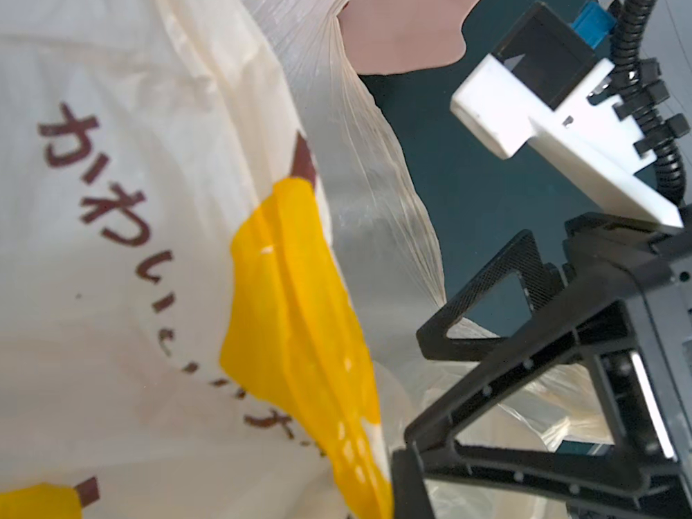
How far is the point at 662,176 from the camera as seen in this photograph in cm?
16.3

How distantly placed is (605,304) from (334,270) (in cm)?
10.1

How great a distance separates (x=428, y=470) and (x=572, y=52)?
152mm

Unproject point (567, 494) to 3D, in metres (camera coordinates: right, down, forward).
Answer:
(0.071, 0.070, 0.146)

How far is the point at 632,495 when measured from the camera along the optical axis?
0.13m

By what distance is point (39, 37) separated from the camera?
0.232 feet

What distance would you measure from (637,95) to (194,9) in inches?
6.21

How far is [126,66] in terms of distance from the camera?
0.07 metres

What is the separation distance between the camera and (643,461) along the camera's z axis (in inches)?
5.09

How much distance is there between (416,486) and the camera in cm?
8.7

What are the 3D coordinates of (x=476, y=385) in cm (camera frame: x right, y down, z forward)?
(4.6, 4.0, 16.0)

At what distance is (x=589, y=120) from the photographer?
158 mm

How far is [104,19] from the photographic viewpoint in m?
0.07

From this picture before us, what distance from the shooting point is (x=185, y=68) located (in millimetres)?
67

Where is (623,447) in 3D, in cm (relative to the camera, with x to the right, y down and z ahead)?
(8.3, 5.2, 13.4)
